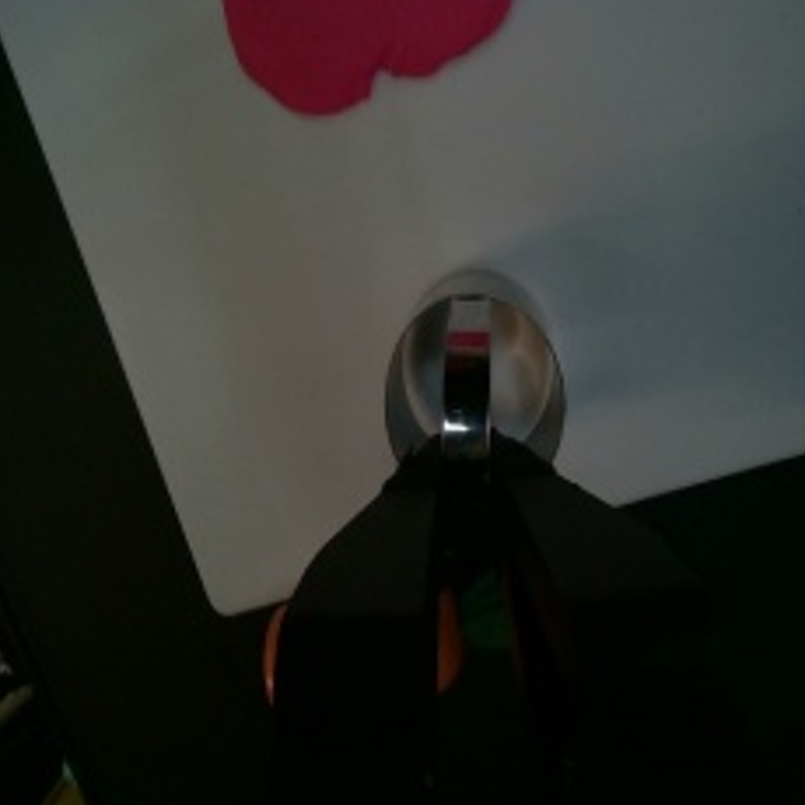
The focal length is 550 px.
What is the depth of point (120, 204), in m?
0.195
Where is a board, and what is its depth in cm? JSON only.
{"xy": [652, 201], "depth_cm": 18.0}
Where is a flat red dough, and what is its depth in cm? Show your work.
Pixel: (365, 19)
Opposite edges: (229, 33), (491, 33)
Size in the image = 491 − 229 = 262 px
True size ≈ 8.6 cm
Distance = focal length × true size ÷ size in the image = 550 × 8.6 ÷ 262 = 18.1 cm
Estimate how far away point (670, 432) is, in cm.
19.7
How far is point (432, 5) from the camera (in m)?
0.172
